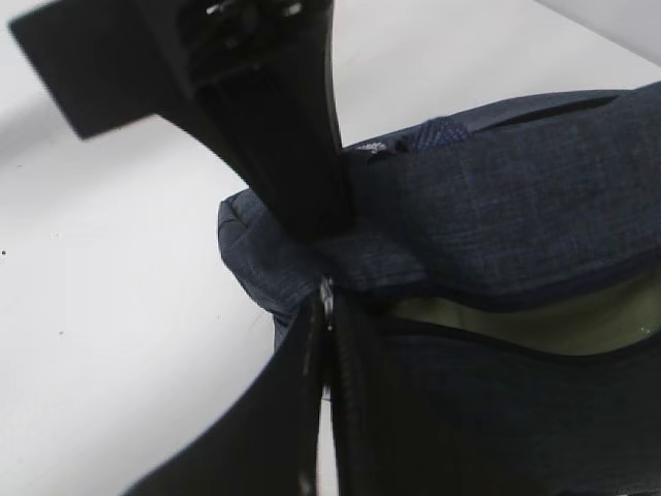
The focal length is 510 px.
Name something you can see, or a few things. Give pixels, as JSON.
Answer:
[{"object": "lunch box", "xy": [517, 321]}]

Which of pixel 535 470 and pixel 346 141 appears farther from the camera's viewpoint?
pixel 346 141

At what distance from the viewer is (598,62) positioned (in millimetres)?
447

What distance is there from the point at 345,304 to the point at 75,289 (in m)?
0.316

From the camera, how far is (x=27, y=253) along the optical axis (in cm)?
38.7

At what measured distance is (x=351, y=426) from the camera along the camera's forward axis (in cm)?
7.3

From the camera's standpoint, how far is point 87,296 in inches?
14.33

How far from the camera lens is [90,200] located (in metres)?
0.409

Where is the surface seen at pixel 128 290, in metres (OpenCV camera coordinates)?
(-0.146, 0.044, 0.363)

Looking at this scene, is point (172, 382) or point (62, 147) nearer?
point (172, 382)

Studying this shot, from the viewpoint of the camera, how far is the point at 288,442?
67 millimetres

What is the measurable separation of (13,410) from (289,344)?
0.315m

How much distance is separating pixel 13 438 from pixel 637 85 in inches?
20.90

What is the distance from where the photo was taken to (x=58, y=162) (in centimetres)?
43.3

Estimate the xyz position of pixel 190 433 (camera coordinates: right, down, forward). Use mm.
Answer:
(-86, 124, 309)

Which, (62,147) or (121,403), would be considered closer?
(121,403)

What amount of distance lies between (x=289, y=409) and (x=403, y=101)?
1.304 ft

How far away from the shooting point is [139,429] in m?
0.313
